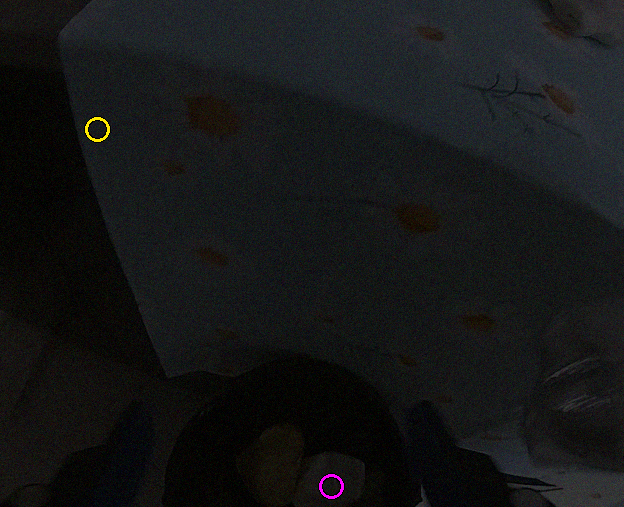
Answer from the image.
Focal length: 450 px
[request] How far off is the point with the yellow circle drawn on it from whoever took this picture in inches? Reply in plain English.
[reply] It's roughly 8.4in from the lens.
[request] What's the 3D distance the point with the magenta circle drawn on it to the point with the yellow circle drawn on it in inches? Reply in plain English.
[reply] I get 16.5in.
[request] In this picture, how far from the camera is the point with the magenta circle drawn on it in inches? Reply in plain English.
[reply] About 17.7in from the camera.
